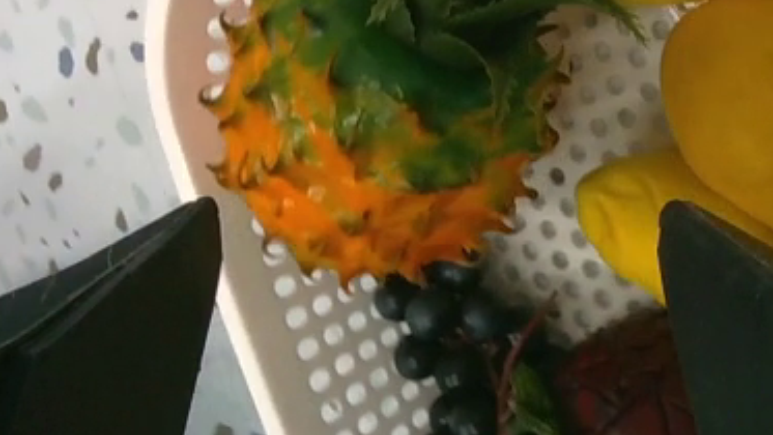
In a vertically flipped version of this photo, is the yellow pear-shaped fruit at column 620, row 195 on the left or right?
right

If the gripper moves right in the camera's view, relative to the yellow pear-shaped fruit at column 620, row 195 is it heading toward it or away from it?
toward it

